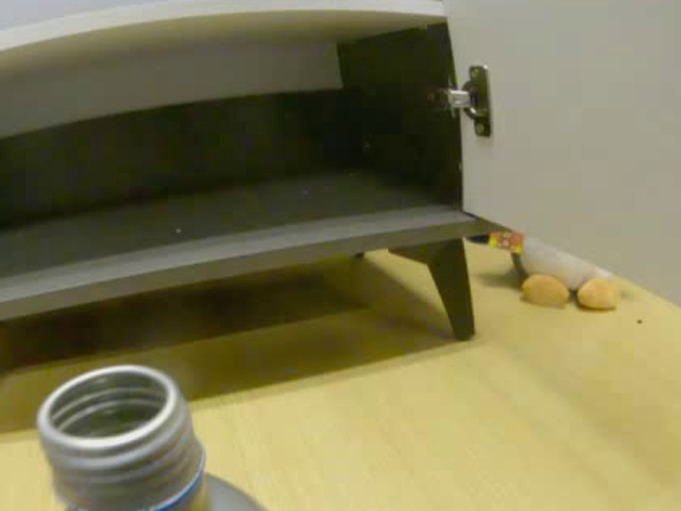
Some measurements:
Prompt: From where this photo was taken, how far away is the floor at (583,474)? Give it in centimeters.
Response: 28.2

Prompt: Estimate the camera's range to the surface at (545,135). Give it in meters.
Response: 0.302

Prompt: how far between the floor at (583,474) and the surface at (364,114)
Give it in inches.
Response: 17.0

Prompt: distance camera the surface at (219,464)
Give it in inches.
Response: 11.7

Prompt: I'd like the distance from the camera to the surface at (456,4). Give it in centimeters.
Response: 33.8

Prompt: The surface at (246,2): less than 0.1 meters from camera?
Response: No.

